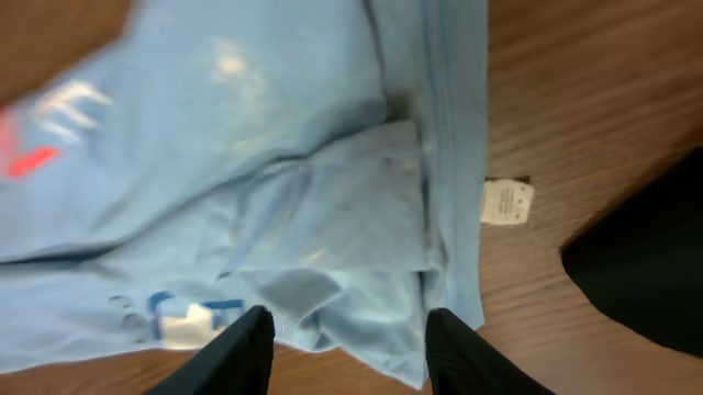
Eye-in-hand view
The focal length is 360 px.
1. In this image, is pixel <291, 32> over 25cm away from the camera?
No
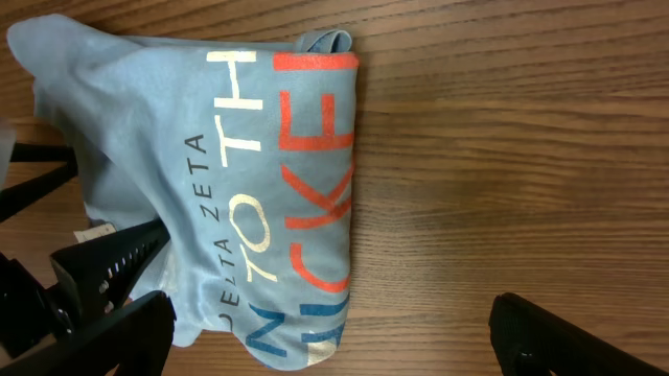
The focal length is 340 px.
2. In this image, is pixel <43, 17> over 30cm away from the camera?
No
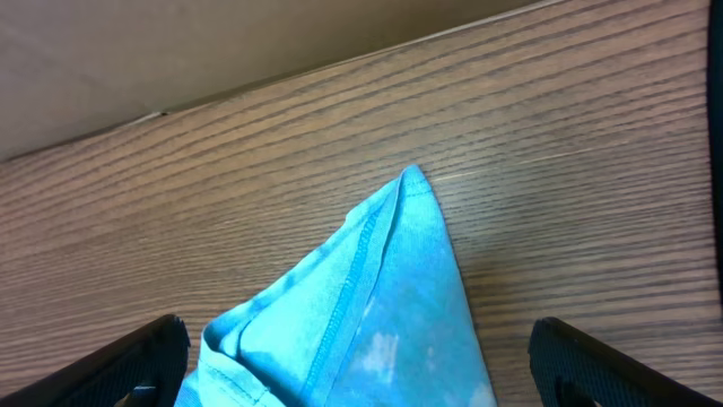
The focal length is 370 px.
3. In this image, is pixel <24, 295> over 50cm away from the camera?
No
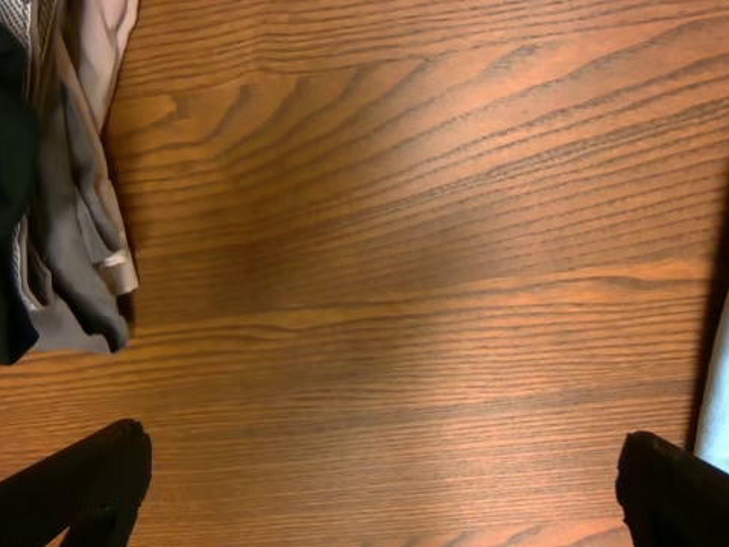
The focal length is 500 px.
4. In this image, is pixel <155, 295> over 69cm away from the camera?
No
